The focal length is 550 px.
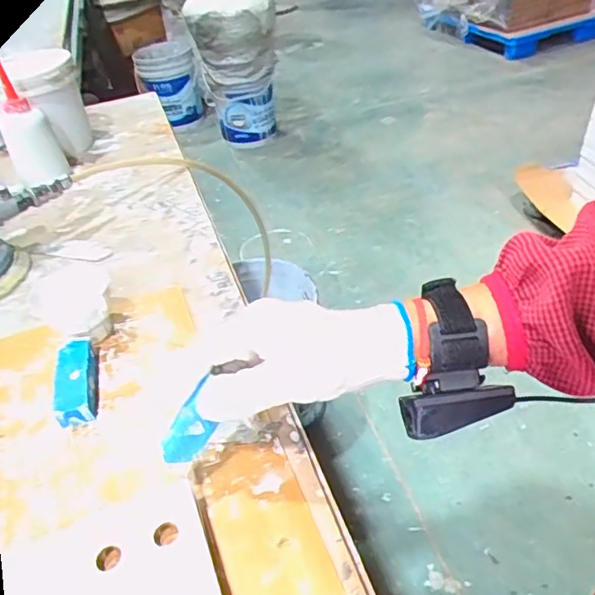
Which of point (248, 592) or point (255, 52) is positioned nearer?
point (248, 592)

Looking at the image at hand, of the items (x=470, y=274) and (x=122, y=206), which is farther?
(x=470, y=274)

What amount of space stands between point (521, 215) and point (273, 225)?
902 millimetres

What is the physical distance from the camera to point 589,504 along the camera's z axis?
1.16 m

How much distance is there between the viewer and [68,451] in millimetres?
395

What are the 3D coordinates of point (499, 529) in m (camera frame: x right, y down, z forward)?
(0.410, 0.472, 1.122)

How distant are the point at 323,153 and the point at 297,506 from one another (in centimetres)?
234.3

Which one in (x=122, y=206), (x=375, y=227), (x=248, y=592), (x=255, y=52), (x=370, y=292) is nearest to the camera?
(x=248, y=592)

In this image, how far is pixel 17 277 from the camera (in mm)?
576

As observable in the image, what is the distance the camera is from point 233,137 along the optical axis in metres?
2.74

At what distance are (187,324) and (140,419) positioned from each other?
0.349 feet

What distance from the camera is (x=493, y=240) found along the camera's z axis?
5.868 ft

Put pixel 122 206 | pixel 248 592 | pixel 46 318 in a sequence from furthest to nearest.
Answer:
pixel 122 206
pixel 46 318
pixel 248 592

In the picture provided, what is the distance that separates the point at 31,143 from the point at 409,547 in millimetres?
995

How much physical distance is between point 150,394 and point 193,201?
0.31 m

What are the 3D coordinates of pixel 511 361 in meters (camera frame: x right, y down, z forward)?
(0.133, 0.040, 0.344)

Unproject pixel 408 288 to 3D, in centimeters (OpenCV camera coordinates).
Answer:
(33.7, -2.6, 167.9)

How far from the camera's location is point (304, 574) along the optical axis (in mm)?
314

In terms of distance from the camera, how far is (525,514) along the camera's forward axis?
113.4cm

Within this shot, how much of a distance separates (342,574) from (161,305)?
0.30 meters

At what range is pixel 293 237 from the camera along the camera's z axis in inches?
78.87

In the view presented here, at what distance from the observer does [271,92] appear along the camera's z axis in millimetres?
2748
